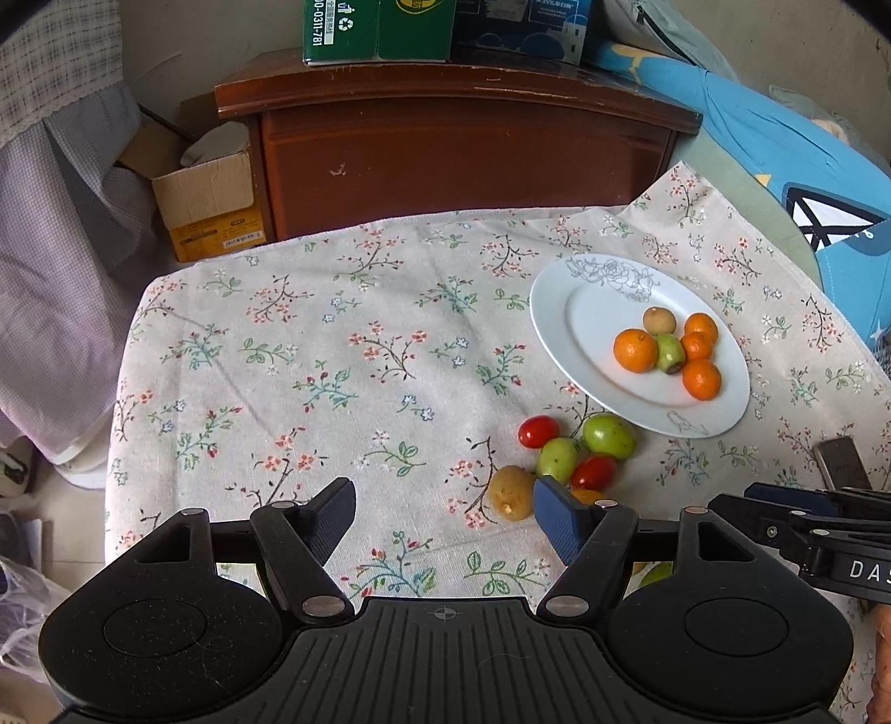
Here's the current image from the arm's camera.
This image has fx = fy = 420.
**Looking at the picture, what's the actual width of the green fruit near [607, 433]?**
24 mm.

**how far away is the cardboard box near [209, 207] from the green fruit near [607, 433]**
473 mm.

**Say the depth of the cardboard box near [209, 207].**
399 mm.

